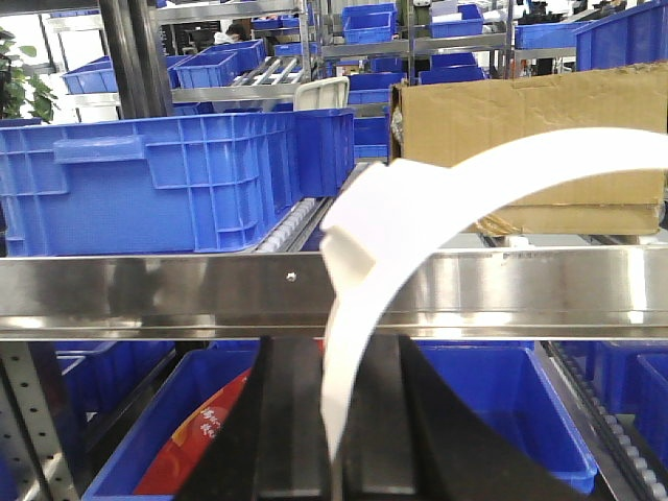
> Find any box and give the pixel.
(501, 104)
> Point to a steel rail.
(158, 291)
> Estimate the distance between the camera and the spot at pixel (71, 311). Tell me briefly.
Looks like 58.7 centimeters.
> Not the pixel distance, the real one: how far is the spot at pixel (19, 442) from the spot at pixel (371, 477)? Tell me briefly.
Best guess: 91.4 centimeters.
